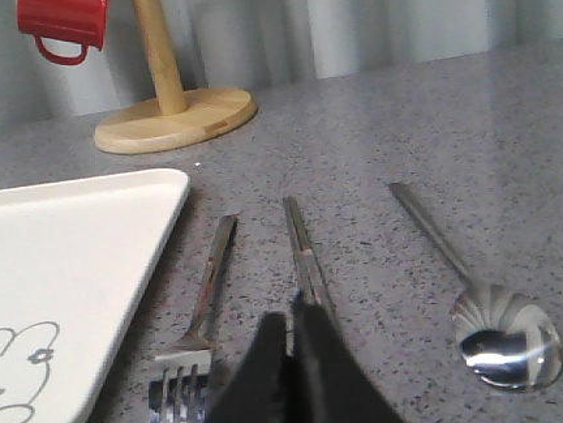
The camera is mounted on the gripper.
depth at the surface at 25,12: 497 mm
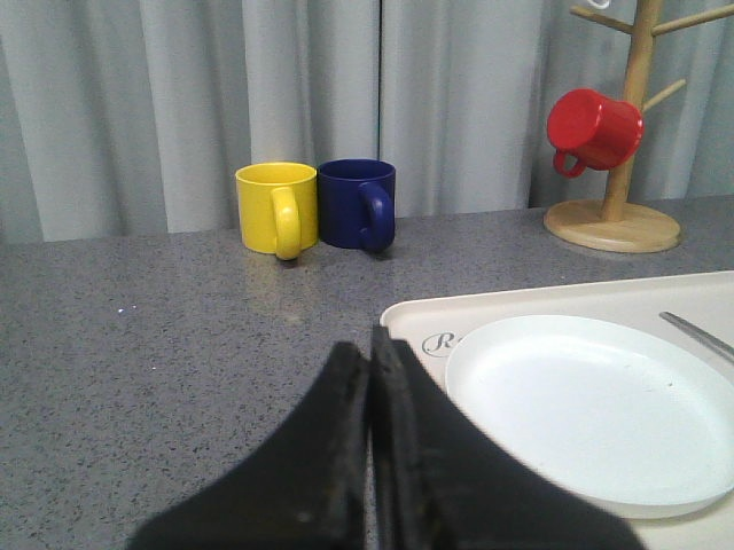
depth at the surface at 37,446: 350 mm
